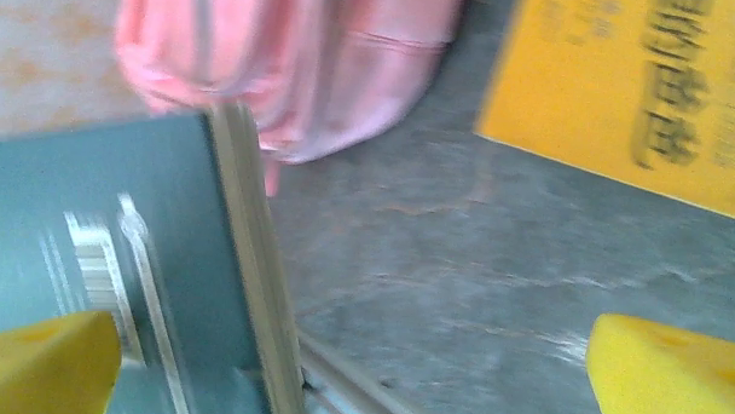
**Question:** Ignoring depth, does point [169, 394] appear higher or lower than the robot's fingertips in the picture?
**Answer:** Lower

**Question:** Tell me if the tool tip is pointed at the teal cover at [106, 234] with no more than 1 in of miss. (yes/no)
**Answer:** No

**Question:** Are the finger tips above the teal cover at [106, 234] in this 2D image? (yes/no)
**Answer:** No

